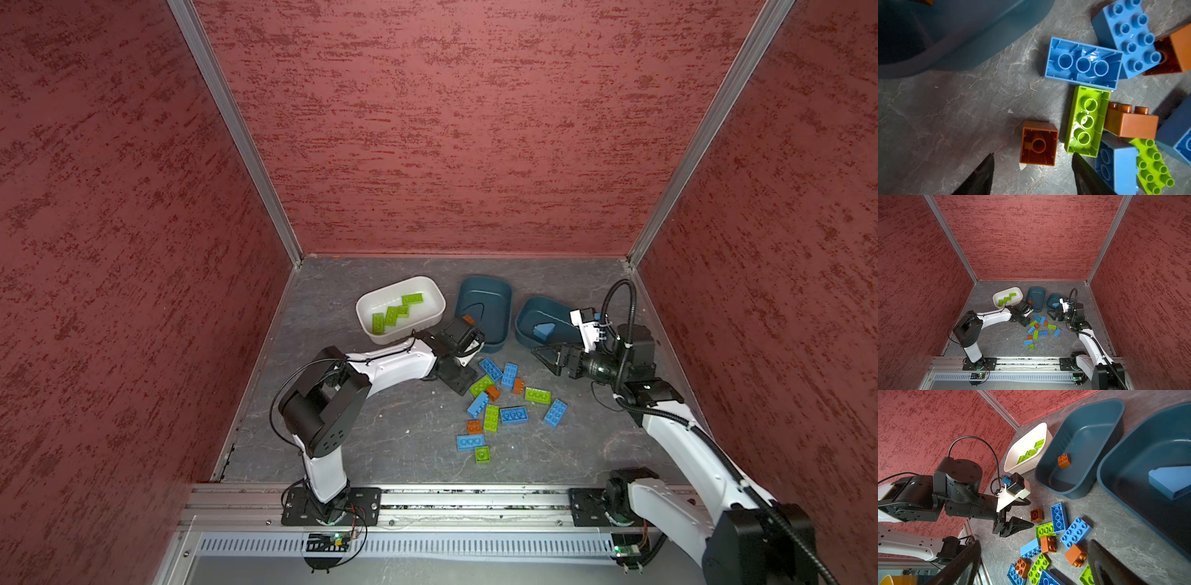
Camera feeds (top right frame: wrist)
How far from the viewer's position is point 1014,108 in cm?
11.8

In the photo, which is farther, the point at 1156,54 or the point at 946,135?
the point at 946,135

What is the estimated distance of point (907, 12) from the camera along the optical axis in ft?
0.336

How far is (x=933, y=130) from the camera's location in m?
0.118

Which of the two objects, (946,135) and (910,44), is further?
(946,135)

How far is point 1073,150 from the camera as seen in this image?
111mm

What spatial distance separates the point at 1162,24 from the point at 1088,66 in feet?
0.334

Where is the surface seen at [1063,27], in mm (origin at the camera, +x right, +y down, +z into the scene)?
(31, -67, 113)

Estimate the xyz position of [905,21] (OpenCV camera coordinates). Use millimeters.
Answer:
(-116, -65, 100)

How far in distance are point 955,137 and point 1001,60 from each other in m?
0.092

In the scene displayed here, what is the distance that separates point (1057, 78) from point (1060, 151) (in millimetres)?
79

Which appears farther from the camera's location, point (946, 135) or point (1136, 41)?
point (946, 135)

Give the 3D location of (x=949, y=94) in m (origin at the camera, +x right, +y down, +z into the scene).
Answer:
(-0.088, -0.003, 0.115)

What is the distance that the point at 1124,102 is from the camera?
122mm

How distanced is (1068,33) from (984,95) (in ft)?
0.349

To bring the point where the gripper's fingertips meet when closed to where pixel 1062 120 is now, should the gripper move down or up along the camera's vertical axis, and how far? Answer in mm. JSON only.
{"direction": "up", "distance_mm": 26}

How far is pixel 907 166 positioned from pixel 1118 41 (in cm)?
24.5

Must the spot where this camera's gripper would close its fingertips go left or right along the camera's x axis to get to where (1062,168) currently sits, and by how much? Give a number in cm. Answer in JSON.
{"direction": "right", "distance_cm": 3.4}

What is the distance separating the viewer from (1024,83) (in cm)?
11.7

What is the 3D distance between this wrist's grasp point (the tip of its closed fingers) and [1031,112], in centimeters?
4.3

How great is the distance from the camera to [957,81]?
4.50 inches

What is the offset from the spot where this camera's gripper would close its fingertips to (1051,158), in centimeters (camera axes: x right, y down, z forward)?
(1.8, 0.3, 0.8)

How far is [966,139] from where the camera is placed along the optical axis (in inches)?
4.71

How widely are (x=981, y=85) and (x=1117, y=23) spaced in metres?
0.138

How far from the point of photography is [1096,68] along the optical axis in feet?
0.336
